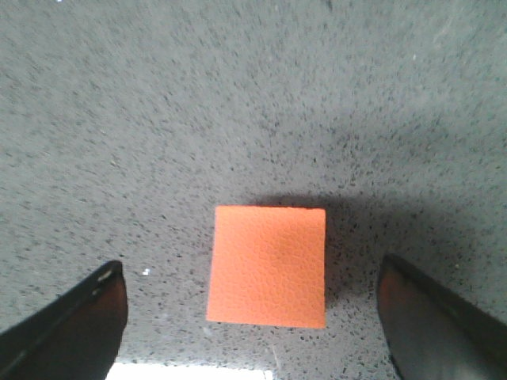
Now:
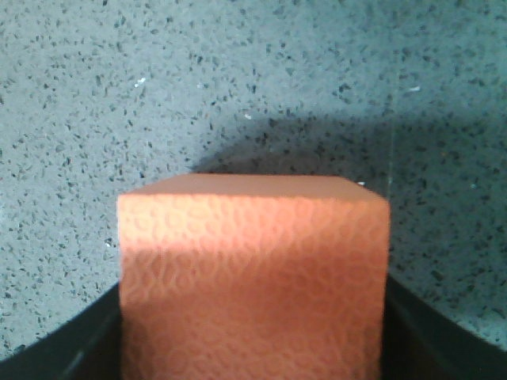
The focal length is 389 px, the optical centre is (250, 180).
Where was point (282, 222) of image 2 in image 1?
moved
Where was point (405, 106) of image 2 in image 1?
[48, 213]
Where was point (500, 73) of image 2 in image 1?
[88, 198]
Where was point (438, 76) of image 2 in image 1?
[63, 200]
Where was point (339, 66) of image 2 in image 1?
[21, 195]
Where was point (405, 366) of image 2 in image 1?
on the gripper
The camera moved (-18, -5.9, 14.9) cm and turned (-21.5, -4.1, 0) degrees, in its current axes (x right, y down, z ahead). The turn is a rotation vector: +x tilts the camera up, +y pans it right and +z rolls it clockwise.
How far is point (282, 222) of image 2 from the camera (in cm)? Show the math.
Same point in image 1: it moved, so can't triangulate
Depth by eye ≈ 8.3 cm
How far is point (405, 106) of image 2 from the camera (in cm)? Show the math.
Same point in image 1: (48, 213)
Lens distortion: small
Without the rotation = (48, 213) rotated by (21.5, 4.1, 0) degrees = (75, 65)
Disparity in x = 75 - 405 = -330 px
Pixels from centre = 75 - 250 = -175 px
Depth = (focal length × move right - pixels from centre × move ahead) / disparity = (389 × (-18) - (-175) × 14.9) / (-330) = (-7002 - (-2607.5)) / (-330) = -4394.5 / (-330) = 13.3 cm
